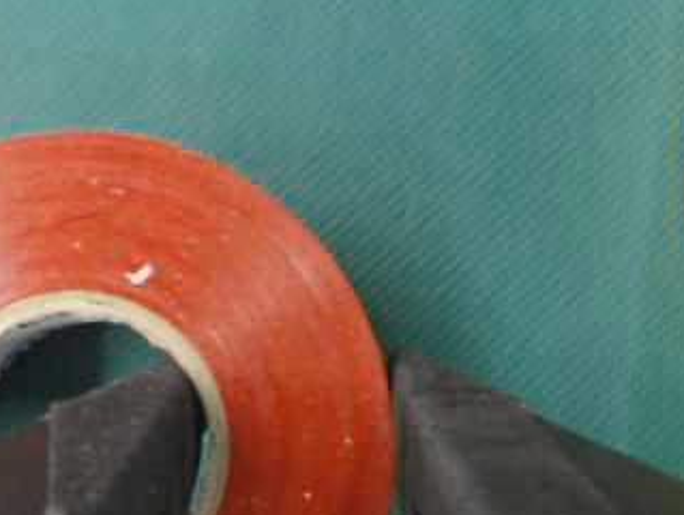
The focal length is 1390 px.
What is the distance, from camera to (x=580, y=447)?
115mm

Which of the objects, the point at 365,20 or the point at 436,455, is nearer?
the point at 436,455

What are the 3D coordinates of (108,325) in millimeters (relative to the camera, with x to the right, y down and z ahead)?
(-30, 9, 180)

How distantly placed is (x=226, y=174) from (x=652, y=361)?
0.208 ft

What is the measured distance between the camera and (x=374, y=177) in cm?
18.5

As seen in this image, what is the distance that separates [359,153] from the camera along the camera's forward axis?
18.5 centimetres

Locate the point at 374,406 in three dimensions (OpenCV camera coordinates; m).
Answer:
(0.004, 0.016, 0.152)

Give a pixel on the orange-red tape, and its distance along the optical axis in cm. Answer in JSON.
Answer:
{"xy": [279, 346], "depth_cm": 15.4}

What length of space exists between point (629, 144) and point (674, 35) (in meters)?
0.016

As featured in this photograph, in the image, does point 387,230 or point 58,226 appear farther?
point 387,230

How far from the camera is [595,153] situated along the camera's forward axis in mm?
186

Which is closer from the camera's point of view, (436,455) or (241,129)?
(436,455)

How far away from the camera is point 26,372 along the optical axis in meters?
0.179

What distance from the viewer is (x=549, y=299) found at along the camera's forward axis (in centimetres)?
18.3

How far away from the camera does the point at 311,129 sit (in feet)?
0.610

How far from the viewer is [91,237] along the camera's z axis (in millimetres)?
157

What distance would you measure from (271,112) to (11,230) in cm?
4.3
